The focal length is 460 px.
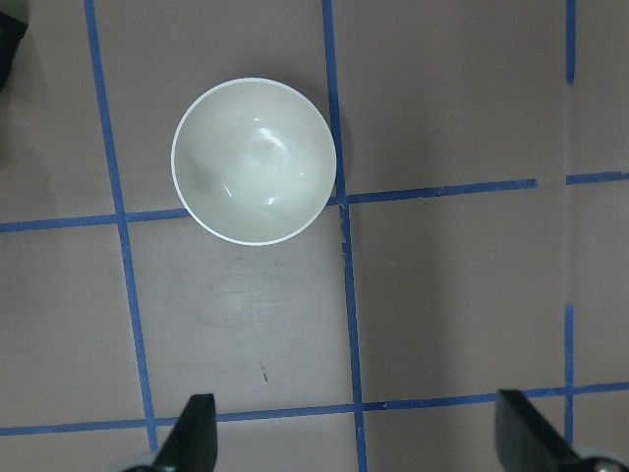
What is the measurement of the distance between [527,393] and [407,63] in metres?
0.39

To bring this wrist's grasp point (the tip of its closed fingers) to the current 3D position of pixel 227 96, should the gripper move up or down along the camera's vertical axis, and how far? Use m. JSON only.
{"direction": "up", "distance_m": 0.190}

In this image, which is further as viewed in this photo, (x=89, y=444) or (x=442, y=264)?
(x=89, y=444)

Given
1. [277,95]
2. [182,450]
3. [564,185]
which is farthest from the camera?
[564,185]

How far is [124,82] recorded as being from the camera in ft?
1.55

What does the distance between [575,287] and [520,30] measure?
10.94 inches

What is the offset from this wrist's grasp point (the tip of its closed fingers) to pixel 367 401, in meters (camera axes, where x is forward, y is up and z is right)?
(0.364, -0.131, 0.045)

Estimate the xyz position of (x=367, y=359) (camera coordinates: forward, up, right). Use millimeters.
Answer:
(516, -138, 57)

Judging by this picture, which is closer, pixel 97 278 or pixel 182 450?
pixel 182 450

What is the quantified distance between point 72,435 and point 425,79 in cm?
56.4

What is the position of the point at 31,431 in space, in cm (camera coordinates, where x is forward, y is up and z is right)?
(53.3, -22.7, -33.5)

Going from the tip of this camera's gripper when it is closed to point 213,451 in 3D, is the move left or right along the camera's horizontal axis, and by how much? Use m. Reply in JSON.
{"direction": "left", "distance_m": 0.045}

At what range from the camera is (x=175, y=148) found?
1.382 feet

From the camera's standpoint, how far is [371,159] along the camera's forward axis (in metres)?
0.48

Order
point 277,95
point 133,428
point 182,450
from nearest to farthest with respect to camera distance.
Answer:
1. point 182,450
2. point 277,95
3. point 133,428

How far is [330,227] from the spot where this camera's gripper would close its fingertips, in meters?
0.34

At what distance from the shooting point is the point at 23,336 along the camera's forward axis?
51.5cm

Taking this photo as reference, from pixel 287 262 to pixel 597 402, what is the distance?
1.279 ft

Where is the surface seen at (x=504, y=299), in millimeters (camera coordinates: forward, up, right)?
(503, -68, 207)

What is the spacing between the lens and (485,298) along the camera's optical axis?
1.650 feet

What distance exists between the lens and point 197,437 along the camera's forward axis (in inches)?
4.94

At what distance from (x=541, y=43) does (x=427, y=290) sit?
0.28 meters

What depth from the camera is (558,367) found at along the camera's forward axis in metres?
0.52

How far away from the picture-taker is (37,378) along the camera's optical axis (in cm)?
52.2

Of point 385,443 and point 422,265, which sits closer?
point 422,265

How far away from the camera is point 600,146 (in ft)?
1.56

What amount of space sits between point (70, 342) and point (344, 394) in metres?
0.32
